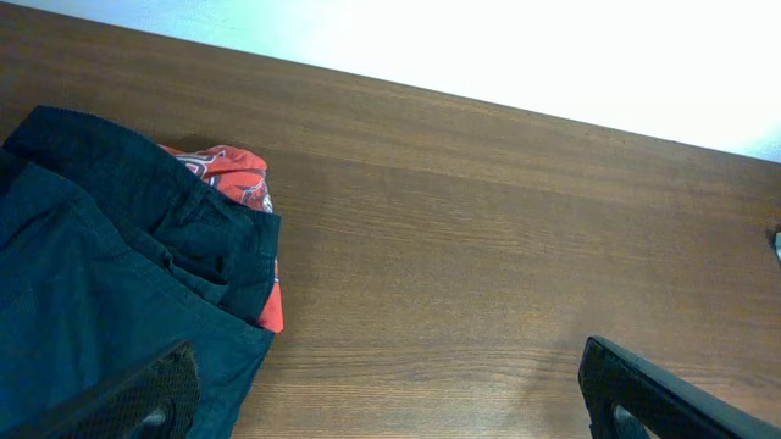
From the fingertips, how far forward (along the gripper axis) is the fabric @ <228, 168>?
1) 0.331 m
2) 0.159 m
1

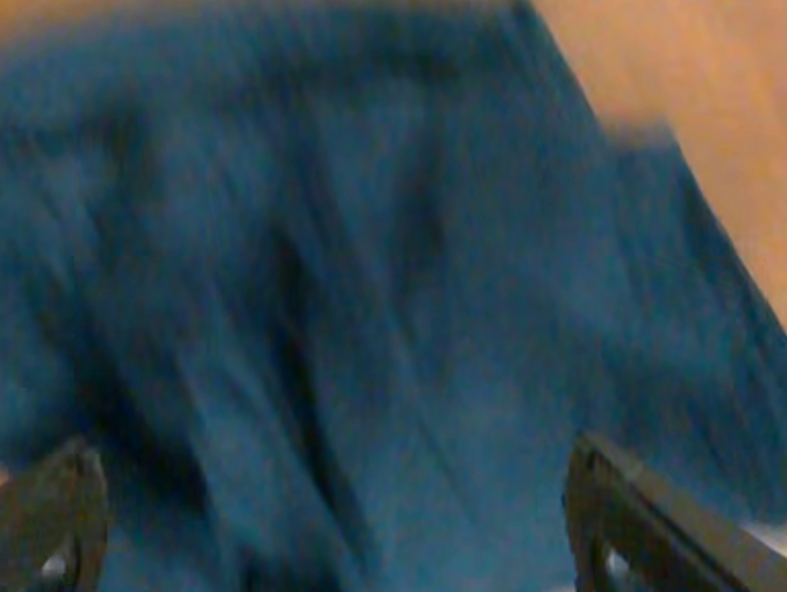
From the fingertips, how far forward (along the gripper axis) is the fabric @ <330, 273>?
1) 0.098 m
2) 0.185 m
2

